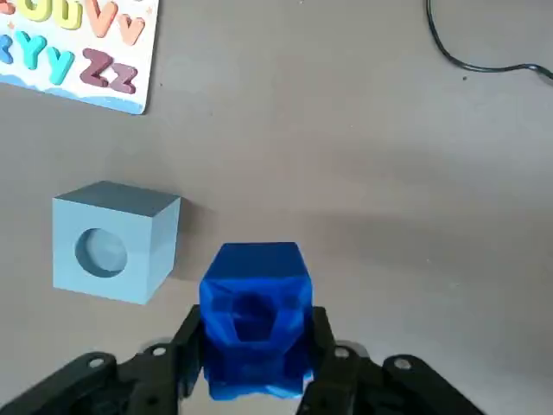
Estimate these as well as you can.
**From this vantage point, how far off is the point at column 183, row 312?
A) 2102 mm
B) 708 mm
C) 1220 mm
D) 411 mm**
D)

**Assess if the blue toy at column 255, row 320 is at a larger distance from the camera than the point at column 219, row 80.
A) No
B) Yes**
A)

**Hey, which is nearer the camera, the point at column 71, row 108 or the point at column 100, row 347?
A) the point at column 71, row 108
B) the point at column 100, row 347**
A)

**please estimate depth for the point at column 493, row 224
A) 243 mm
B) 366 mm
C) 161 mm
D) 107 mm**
B)

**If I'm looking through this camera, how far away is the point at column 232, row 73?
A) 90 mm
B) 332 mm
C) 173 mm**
B)

